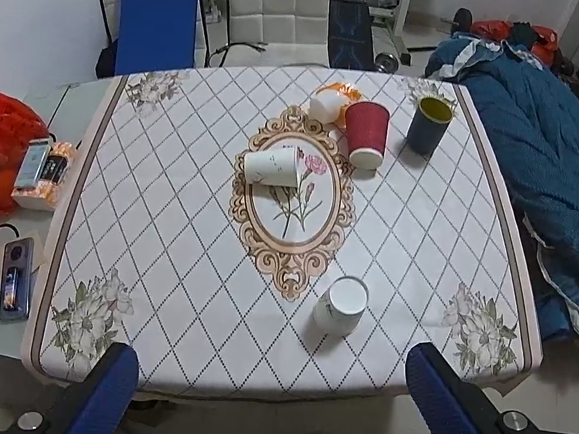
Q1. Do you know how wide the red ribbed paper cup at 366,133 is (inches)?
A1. 3.1 in.

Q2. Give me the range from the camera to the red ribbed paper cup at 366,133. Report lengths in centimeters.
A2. 62.6 cm.

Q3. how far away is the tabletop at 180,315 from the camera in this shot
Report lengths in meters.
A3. 0.541 m.

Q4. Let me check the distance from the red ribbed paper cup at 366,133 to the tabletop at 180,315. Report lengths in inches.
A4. 17.8 in.

